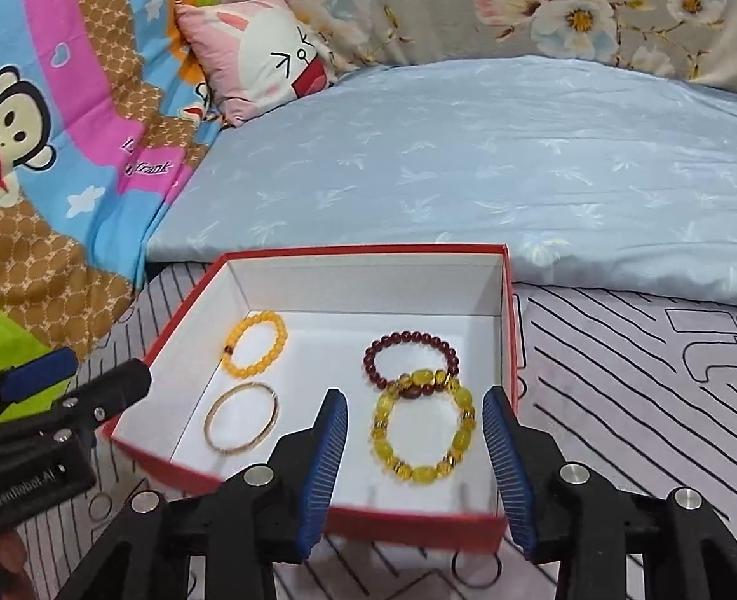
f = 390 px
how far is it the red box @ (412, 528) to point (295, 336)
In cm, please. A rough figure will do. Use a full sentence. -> The distance from the red box @ (412, 528) to point (295, 336) is 20 cm.
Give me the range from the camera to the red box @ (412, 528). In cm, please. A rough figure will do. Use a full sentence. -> Along the camera's viewing axis, the red box @ (412, 528) is 14 cm out.
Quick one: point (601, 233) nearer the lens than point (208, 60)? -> yes
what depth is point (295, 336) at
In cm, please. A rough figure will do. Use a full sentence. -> In camera coordinates, point (295, 336) has a depth of 32 cm.
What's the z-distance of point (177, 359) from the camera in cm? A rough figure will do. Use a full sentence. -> Point (177, 359) lies at roughly 26 cm from the camera.
